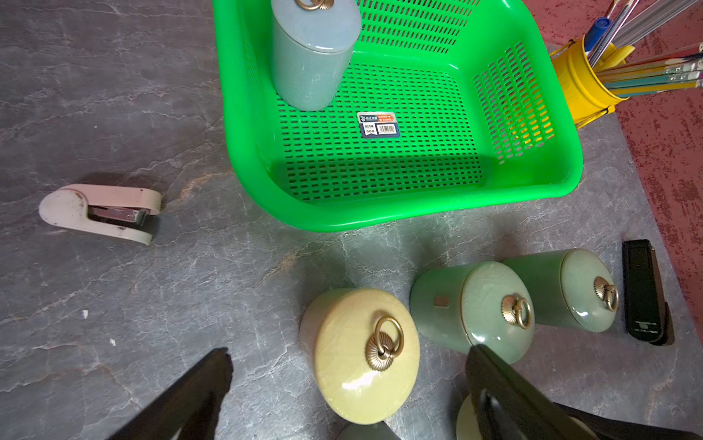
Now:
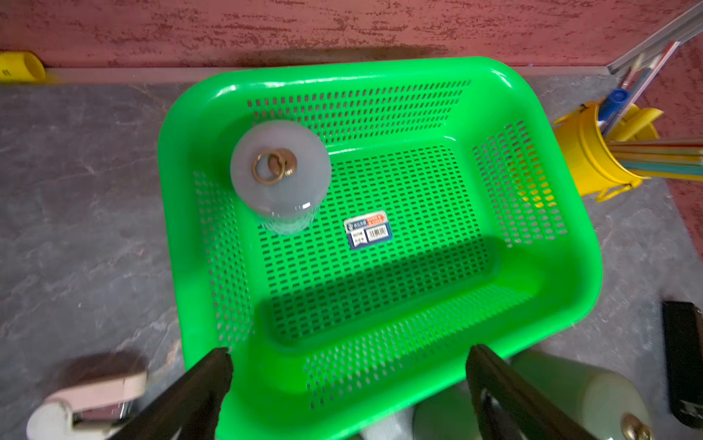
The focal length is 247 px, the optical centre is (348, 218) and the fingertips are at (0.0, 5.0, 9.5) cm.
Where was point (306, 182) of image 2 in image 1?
[339, 23]
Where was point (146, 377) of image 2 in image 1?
[161, 200]
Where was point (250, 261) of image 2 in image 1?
[269, 124]
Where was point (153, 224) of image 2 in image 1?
[176, 72]
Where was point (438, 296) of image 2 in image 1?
[437, 193]
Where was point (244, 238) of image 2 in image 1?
[265, 102]
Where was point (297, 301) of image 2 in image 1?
[311, 170]
